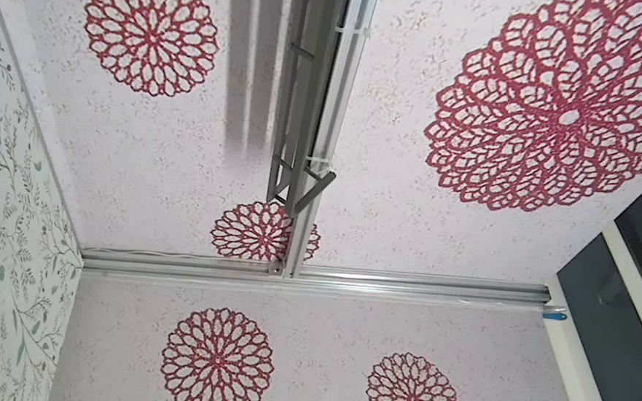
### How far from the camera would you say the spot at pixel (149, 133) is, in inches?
about 28.9 in

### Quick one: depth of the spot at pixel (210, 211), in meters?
about 0.865 m

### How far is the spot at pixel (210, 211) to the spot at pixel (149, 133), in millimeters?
about 185 mm

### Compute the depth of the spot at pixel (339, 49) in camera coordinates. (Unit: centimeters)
about 61.7 cm

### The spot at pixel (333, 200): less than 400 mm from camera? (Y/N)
N

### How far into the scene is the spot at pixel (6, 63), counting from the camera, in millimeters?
about 549 mm

